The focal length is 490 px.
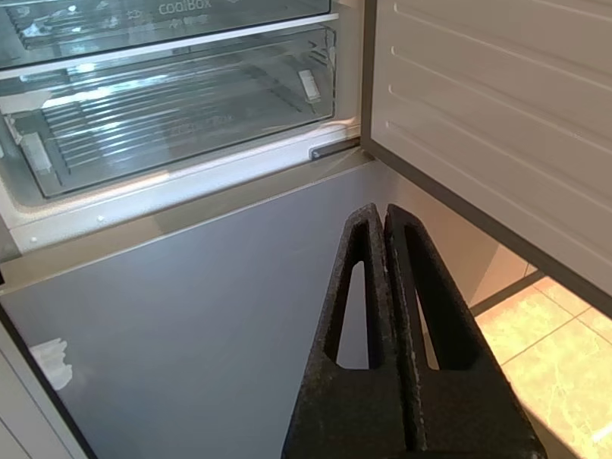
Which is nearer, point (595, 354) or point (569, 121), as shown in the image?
point (569, 121)

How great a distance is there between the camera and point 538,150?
484 mm

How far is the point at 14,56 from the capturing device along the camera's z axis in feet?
1.819

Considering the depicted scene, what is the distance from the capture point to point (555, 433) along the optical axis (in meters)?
1.233

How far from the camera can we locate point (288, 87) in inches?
29.28

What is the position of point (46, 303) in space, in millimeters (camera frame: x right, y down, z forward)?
(-323, 93, 634)

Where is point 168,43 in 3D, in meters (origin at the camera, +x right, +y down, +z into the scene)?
(-0.170, -0.232, 0.627)

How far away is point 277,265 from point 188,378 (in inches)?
9.73

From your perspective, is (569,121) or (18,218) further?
(18,218)

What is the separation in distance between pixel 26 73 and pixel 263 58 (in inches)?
11.48

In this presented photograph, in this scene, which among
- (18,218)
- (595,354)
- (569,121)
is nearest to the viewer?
(569,121)

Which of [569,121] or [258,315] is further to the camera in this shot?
[258,315]

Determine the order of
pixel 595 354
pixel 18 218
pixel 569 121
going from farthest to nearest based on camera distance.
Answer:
pixel 595 354 → pixel 18 218 → pixel 569 121

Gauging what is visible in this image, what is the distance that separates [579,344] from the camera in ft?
4.747

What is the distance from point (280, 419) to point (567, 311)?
3.441 ft

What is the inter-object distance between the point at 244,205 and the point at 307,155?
149 mm

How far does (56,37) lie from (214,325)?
1.495 ft

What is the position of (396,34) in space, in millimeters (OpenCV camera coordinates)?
(115, -249, 623)

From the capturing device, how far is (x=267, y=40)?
2.266 ft

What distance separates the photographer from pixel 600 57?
39.8 centimetres

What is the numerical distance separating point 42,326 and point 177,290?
17.2 centimetres

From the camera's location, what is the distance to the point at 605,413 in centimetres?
126.8

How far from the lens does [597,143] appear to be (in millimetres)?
424
